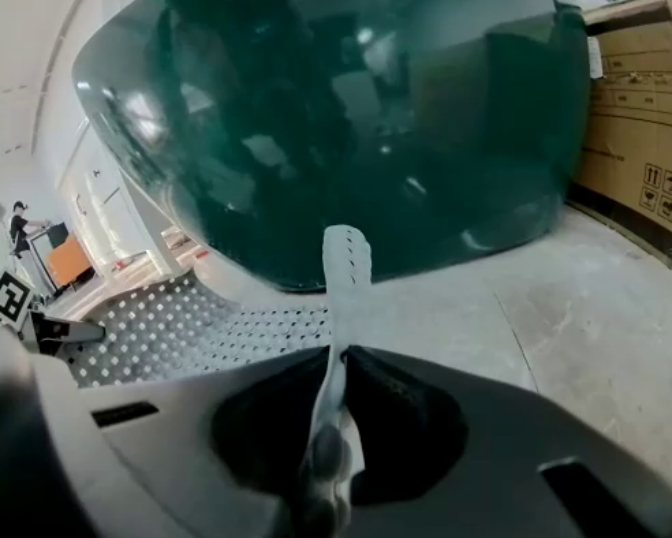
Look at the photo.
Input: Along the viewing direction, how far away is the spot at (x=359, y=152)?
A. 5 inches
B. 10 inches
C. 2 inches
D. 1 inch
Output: B
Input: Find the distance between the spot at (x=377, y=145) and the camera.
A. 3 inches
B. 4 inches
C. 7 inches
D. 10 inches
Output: D
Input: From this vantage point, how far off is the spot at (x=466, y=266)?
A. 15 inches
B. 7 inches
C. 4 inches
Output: A
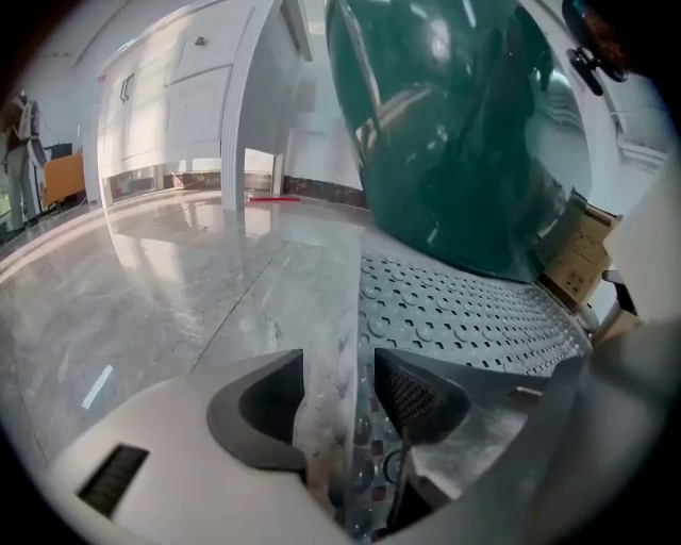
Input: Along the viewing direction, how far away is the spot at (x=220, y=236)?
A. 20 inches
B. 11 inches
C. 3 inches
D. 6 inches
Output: B
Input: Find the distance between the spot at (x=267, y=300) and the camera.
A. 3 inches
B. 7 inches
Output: B
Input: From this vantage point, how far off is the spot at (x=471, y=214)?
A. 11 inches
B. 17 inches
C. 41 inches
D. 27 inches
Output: A
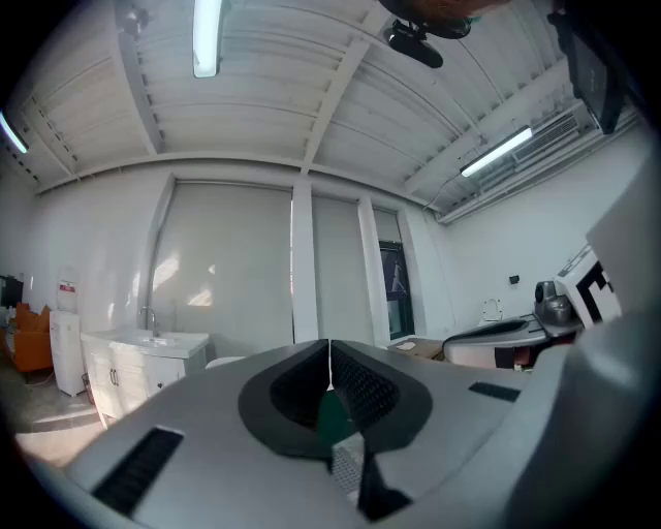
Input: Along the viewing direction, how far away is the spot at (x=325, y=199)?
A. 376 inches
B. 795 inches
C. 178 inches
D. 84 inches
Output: D
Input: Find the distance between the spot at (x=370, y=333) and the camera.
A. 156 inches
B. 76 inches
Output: B
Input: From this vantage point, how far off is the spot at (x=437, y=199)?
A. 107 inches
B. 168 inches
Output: A
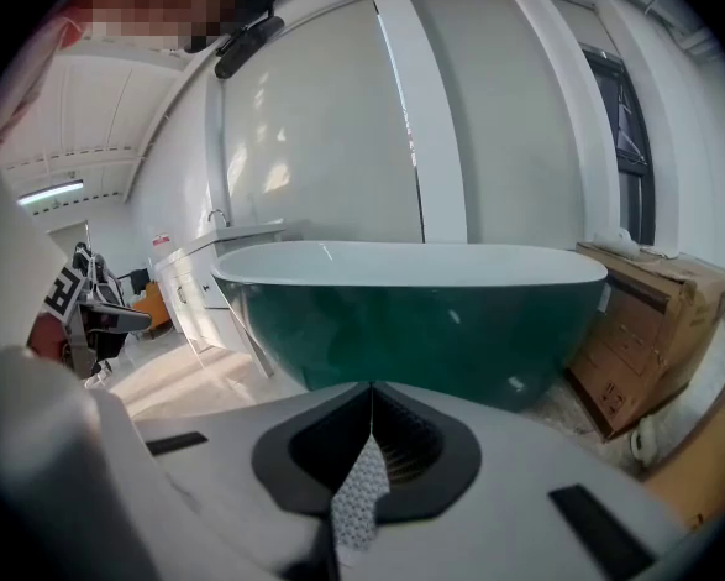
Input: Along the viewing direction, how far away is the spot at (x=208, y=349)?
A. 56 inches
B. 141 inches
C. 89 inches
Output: A
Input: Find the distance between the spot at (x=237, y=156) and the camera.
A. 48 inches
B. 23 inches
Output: A
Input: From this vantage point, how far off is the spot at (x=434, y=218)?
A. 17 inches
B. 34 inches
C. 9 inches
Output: B
